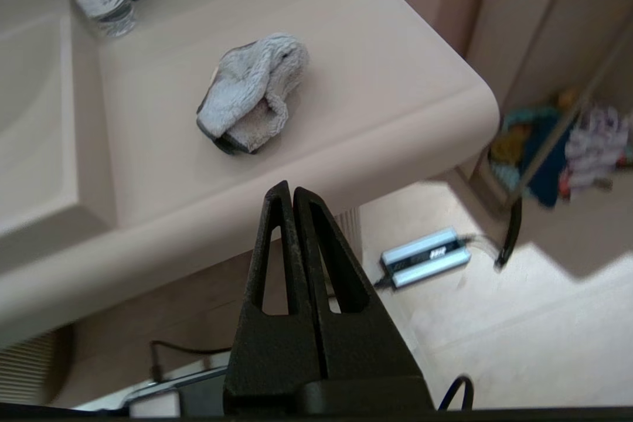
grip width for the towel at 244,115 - 7.3 cm
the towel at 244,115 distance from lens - 33.7 cm
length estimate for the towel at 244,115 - 11.6 cm
